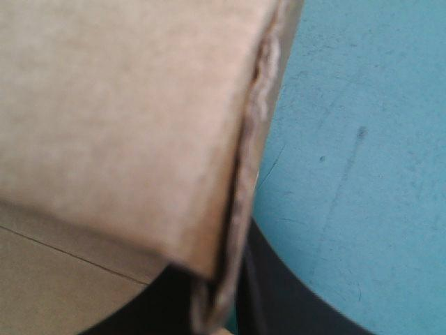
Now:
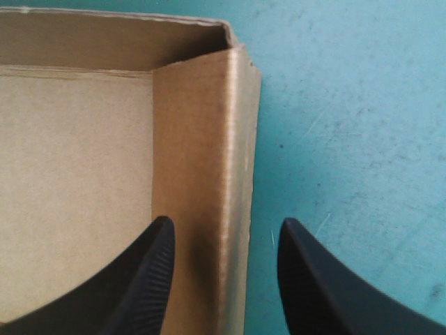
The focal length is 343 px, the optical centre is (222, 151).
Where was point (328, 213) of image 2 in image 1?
[283, 86]
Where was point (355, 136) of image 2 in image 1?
[297, 37]
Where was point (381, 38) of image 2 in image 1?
out of view
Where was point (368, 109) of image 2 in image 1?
[304, 21]
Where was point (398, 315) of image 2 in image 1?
on the gripper
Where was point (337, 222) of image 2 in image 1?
[289, 91]
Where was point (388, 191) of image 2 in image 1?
[321, 69]
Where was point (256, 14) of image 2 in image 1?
out of view
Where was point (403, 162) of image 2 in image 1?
[329, 50]
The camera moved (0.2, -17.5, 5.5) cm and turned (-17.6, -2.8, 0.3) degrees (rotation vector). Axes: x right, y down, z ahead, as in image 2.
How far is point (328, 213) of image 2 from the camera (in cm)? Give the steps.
Same point in image 1: (283, 86)
Lens distortion: small
Without the rotation = (283, 86) rotated by (17.6, 2.8, -0.3) degrees = (308, -36)
Disparity in y = -36 - 213 = -249 px
Pixels from centre = -36 - 151 = -187 px
Depth = (focal length · move down - pixels from centre · move ahead) / disparity = (343 · (-17.5) - (-187) · 5.5) / (-249) = (-6002.5 - (-1028.5)) / (-249) = -4974 / (-249) = 20.0 cm
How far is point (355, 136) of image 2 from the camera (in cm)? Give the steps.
Same point in image 1: (297, 37)
Lens distortion: small
Without the rotation = (297, 37) rotated by (17.6, 2.8, -0.3) degrees = (329, -101)
Disparity in y = -101 - 136 = -237 px
Pixels from centre = -101 - 151 = -252 px
Depth = (focal length · move down - pixels from centre · move ahead) / disparity = (343 · (-17.5) - (-252) · 5.5) / (-237) = (-6002.5 - (-1386)) / (-237) = -4616.5 / (-237) = 19.5 cm
